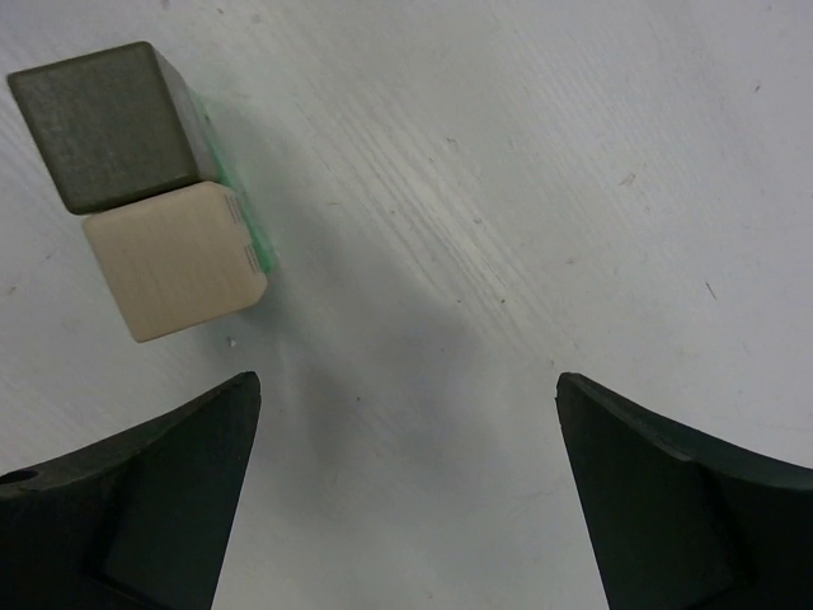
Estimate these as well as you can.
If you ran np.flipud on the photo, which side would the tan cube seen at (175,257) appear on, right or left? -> Left.
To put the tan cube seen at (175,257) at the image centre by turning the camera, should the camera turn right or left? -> Left.
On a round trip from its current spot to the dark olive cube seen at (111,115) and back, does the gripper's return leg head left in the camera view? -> No.
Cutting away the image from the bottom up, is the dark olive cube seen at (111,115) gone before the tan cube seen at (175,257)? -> No.
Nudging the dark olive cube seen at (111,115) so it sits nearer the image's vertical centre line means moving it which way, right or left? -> Right.
